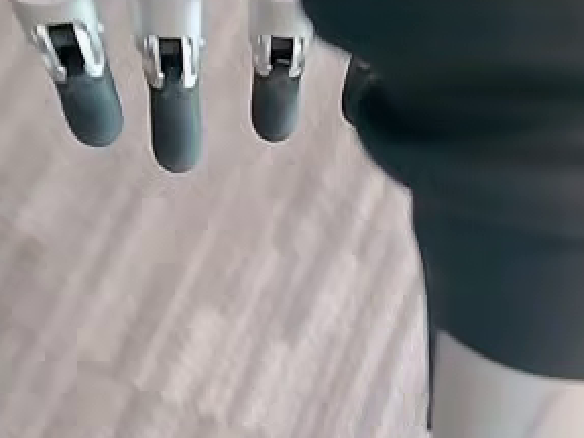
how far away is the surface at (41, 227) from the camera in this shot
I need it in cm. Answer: The camera sees the surface at (41, 227) at a depth of 59.1 centimeters.
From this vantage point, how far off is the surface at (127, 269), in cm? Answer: The camera sees the surface at (127, 269) at a depth of 64.6 centimeters.
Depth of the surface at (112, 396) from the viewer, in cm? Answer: The surface at (112, 396) appears at a camera distance of 62.8 centimeters.
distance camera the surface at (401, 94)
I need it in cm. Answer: The range from the camera to the surface at (401, 94) is 6.3 centimeters.
